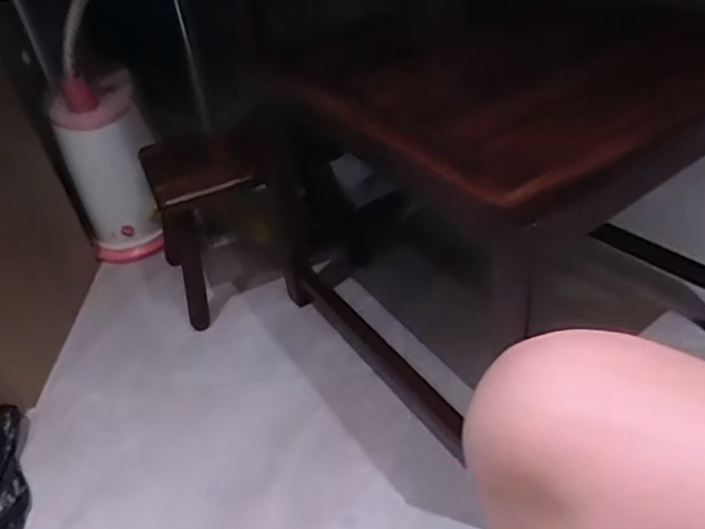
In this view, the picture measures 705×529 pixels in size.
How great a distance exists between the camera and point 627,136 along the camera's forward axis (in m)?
0.515

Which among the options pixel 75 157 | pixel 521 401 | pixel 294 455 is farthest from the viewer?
pixel 75 157

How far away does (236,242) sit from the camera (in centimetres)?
122.6

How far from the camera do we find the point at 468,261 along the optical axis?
1.014m

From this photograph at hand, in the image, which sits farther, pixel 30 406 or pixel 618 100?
pixel 30 406

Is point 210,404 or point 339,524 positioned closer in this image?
point 339,524

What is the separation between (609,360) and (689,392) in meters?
0.038

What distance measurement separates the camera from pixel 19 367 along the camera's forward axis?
938 mm

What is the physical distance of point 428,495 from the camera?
757mm

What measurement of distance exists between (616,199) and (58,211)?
977 mm

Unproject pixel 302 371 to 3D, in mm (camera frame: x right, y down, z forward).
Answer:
(-79, 167, 971)

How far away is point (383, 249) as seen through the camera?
3.566 ft

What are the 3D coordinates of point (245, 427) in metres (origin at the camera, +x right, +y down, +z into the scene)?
(-0.151, 0.230, 0.876)

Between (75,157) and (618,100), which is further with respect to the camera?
(75,157)

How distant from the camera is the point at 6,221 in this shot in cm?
97.8

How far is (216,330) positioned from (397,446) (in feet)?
1.383

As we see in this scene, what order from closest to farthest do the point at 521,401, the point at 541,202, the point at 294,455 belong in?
the point at 521,401
the point at 541,202
the point at 294,455

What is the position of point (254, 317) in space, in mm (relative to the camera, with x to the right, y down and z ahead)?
(-173, 93, 1094)

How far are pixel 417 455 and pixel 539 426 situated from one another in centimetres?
52.0

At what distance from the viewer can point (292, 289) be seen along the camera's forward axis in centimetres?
108.6

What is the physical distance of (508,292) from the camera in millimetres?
1017

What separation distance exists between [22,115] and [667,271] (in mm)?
1085

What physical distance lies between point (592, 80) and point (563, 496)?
44.3 cm
